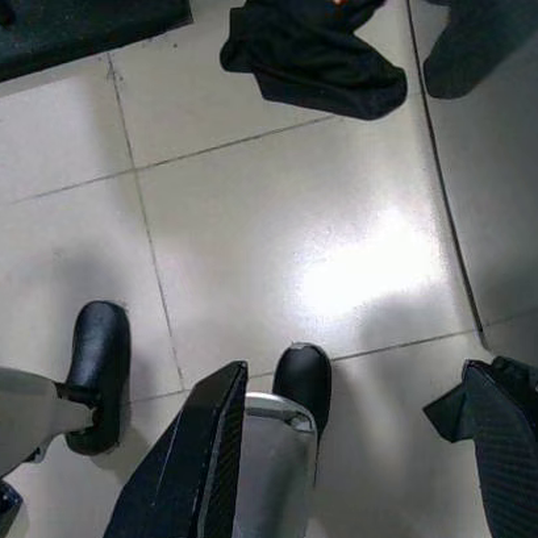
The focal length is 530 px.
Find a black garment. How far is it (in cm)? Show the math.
Position in the image: (305, 55)
Endpoints: (221, 59), (386, 59)
Span in the image = 386 - 221 = 165 px
Real span: about 20.4 cm
Depth = focal length * real span / span in the image = 530 * 20.4 / 165 = 65.5 cm
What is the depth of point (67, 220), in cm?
68.8
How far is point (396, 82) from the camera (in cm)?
61.3
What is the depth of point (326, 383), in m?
0.638
